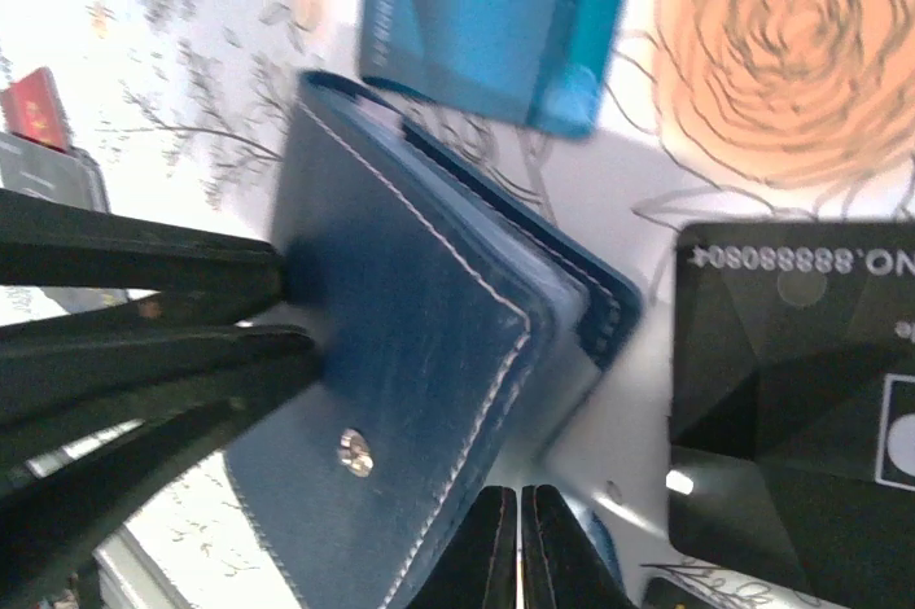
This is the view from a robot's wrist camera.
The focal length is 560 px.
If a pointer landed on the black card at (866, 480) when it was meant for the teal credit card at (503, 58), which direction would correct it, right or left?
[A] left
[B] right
A
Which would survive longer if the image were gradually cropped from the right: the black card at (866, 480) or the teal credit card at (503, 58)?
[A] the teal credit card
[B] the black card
A
